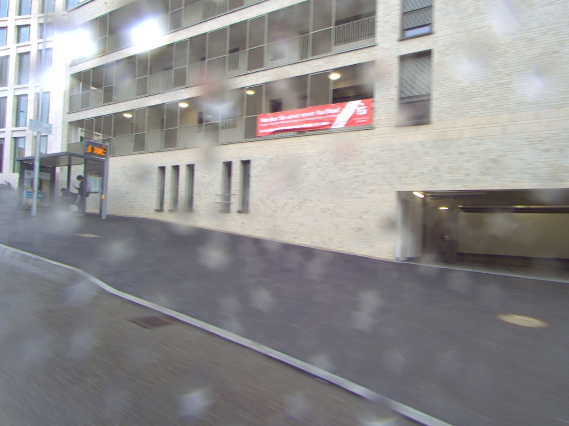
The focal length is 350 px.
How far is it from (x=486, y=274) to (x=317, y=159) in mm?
6921

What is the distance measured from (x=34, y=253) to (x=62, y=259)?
2.65 feet

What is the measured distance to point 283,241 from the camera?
13961 millimetres

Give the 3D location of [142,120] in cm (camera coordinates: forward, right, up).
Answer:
(1899, -737, 465)

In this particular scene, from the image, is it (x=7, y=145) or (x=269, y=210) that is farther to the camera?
(x=7, y=145)

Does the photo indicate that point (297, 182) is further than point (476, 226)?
No

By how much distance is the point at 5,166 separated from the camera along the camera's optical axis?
34071mm

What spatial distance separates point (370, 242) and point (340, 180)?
2445mm

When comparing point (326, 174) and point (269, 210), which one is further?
point (269, 210)

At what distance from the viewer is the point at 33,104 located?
32874 mm

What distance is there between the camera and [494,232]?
20.9 m

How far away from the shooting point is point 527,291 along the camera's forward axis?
7855mm

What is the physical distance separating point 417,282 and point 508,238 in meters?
16.1

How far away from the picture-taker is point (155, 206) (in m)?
18.1

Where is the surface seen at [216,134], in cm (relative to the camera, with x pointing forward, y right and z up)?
(1620, -306, 344)

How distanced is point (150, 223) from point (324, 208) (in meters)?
7.79

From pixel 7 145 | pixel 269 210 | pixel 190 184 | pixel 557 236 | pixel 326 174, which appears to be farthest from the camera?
pixel 7 145

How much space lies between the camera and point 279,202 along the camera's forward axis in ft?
46.4

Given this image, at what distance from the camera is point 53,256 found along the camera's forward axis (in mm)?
7647

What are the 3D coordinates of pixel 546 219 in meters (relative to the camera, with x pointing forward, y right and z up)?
(19.56, 15.30, -0.35)

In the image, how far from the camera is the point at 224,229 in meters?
15.7

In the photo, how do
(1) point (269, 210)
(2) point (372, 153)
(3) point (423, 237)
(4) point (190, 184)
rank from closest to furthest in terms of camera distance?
(2) point (372, 153) < (1) point (269, 210) < (3) point (423, 237) < (4) point (190, 184)

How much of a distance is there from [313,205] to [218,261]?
5.25 meters
